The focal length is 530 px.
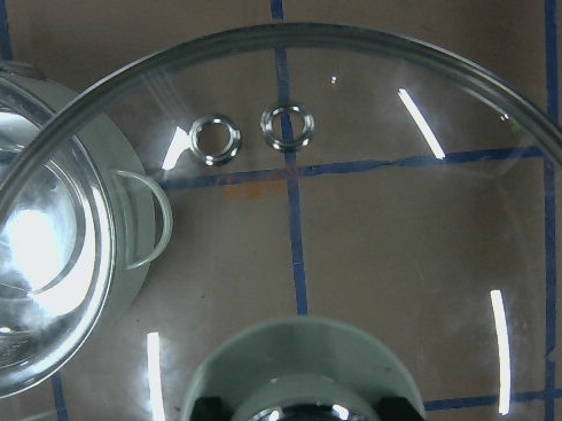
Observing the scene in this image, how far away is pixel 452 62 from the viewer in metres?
0.18

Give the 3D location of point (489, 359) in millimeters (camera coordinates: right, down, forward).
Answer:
(199, 143, 508)

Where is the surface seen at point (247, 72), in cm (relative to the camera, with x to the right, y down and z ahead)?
(-2.7, -10.8, 42.0)

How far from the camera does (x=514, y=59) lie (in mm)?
475

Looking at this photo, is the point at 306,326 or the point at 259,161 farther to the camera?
the point at 259,161

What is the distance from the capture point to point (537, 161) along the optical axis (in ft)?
1.58

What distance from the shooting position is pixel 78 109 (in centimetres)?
18.1

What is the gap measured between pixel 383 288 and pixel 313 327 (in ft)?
1.17

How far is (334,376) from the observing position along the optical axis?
0.476 ft

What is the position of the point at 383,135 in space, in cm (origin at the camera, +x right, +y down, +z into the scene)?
(9.2, -6.7, 48.0)

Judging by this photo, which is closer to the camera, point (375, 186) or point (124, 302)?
point (124, 302)

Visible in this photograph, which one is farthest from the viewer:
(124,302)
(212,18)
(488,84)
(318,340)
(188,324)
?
(188,324)

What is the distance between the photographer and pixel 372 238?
19.39 inches

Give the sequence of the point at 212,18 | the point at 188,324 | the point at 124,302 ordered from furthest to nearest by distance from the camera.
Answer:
1. the point at 188,324
2. the point at 212,18
3. the point at 124,302

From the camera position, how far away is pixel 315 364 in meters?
0.15

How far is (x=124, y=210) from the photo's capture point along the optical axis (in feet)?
1.25

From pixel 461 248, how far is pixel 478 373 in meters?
0.12

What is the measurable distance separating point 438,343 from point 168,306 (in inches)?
10.23

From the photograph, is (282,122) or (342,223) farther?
(342,223)

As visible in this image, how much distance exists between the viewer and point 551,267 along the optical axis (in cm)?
49.7

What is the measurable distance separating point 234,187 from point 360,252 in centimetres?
13.2

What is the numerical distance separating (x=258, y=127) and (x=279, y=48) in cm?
27.5

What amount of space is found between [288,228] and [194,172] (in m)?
0.10
